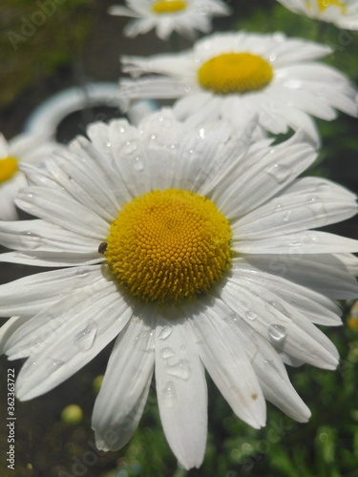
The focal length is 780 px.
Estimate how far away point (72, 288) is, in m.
0.162
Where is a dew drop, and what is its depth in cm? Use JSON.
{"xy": [86, 337], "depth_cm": 15.3}
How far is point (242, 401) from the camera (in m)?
0.145
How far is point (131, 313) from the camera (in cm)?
16.0
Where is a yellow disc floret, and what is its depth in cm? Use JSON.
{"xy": [169, 245], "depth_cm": 16.2}
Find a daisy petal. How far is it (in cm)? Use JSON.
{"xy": [180, 392], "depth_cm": 14.6}
